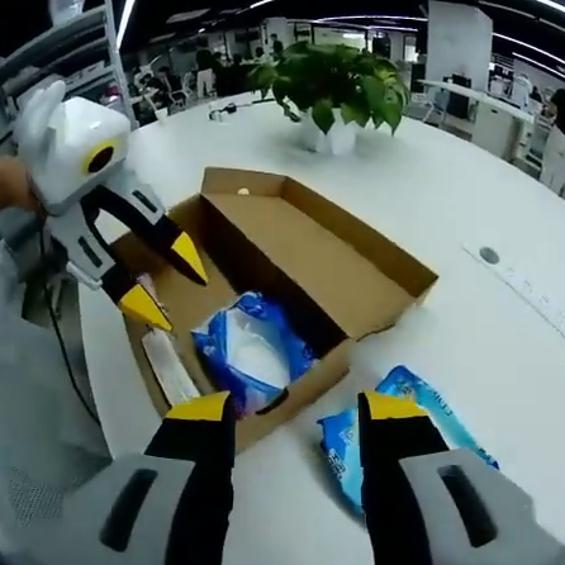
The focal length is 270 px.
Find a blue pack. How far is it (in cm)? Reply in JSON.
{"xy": [256, 374], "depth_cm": 21.2}
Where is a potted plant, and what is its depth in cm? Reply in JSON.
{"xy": [335, 89], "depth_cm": 45.0}
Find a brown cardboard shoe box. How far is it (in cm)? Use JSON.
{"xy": [278, 241], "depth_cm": 29.3}
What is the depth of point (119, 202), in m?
0.175
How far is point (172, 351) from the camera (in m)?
0.221
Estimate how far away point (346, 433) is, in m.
0.183
